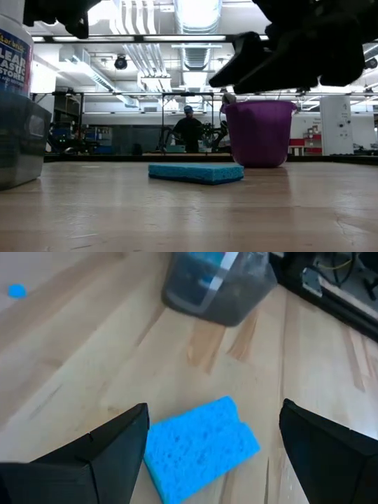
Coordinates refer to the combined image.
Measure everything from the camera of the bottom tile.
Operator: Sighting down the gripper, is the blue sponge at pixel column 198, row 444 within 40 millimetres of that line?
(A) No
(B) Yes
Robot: A
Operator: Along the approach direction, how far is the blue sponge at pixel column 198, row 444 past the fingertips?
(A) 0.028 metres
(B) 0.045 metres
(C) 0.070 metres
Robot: C
